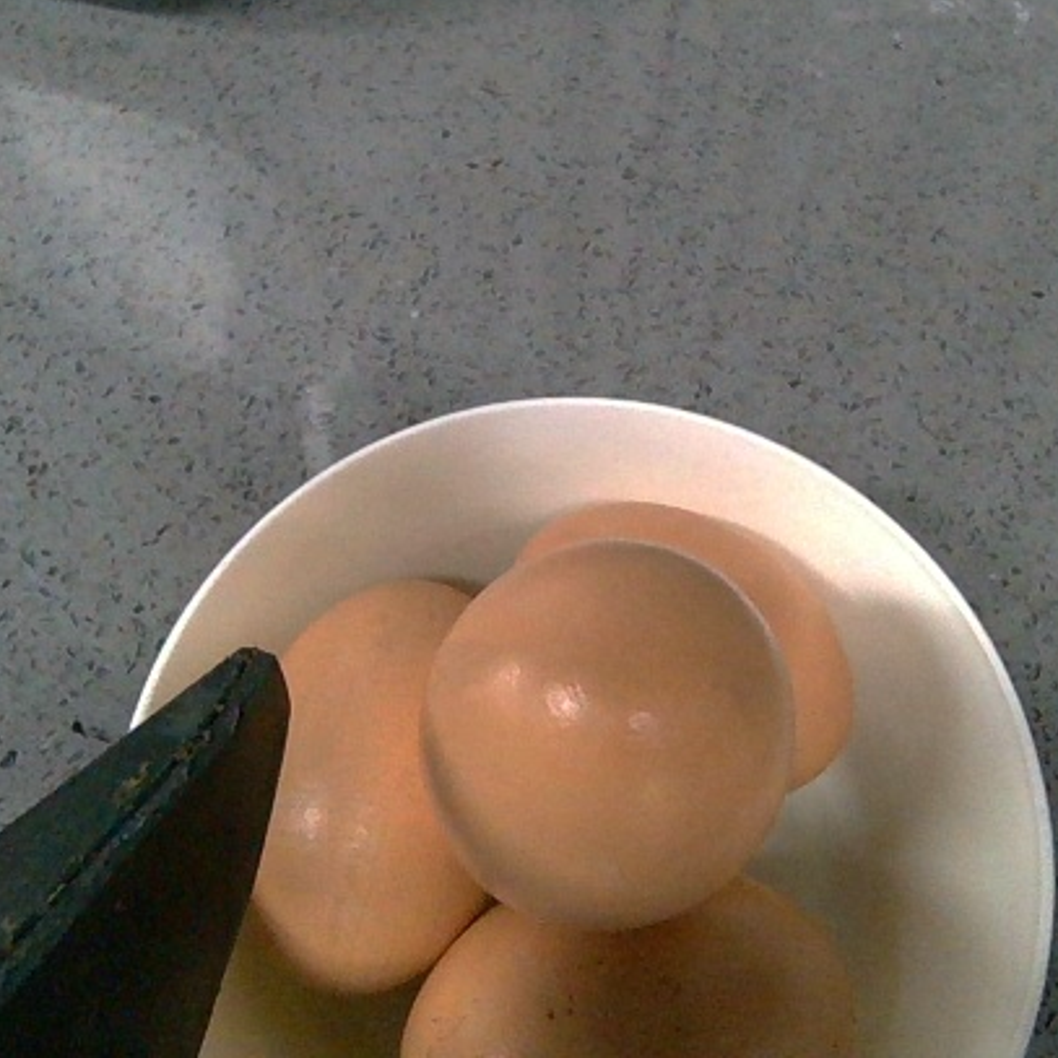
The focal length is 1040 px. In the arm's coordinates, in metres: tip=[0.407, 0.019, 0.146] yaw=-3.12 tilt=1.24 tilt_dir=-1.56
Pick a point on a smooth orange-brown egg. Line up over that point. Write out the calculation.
Smooth orange-brown egg: at (612, 731)
Spot straight below the gripper: (682, 679)
Gap right in the picture ≈ -0.007 m
Gap up in the picture ≈ -0.004 m
Picture right, in the arm's axes = (cos(yaw), sin(yaw)) = (cos(-3.12), sin(-3.12)) = (-1.000, -0.022)
Picture up, in the arm's axes = (-sin(yaw), cos(yaw)) = (0.022, -1.000)
Move = gap right · picture right + gap up · picture up = -0.007 · (-1.000, -0.022) + (-0.004) · (0.022, -1.000) = (0.007, 0.004) m
Target = tip + move = (0.407, 0.019) + (0.007, 0.004) = (0.414, 0.023) m
Length of the move = √(0.007² + 0.004²) = 0.008 m
Lined up before moving (within 0.02 m)? 0.008 < 0.02, so yes
